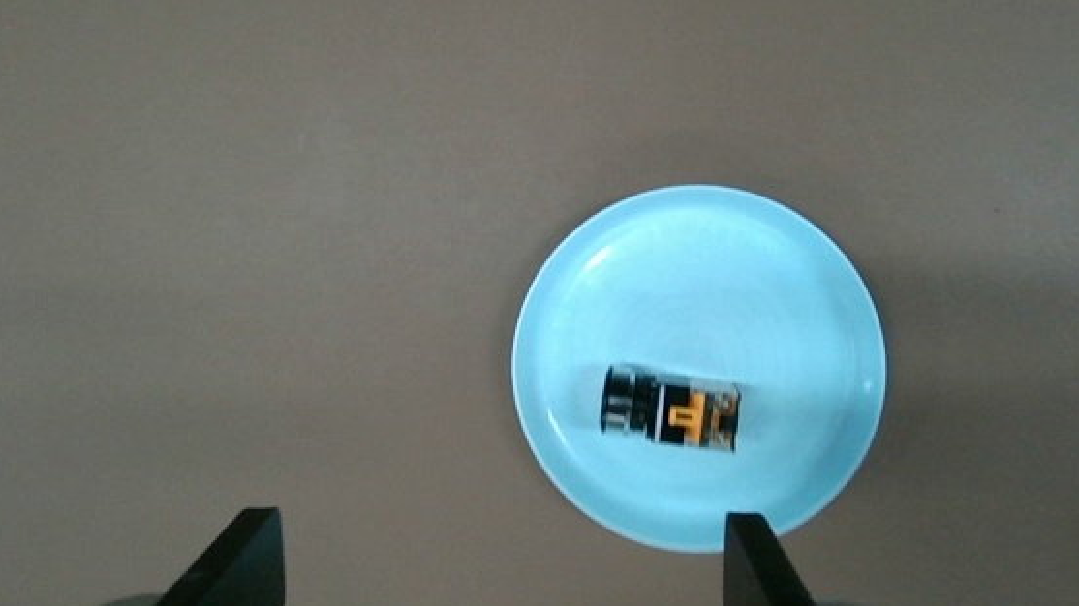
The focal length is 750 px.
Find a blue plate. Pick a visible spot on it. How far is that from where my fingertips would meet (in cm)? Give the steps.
Where the fingertips would meet: at (503, 553), depth ≈ 16.4 cm
Blue plate: at (696, 281), depth ≈ 39.0 cm
Ahead = object depth - fingertip depth = 39.0 - 16.4 = 22.6 cm
Right of the fingertips ≈ 8.6 cm
Down from the fingertips ≈ -5.6 cm
Straight-line distance = √(ahead² + right² + down²) = √(22.6² + 8.6² + (-5.6)²) = 24.8 cm
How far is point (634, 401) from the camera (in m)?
0.37
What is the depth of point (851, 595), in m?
0.39
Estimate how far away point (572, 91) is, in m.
0.40
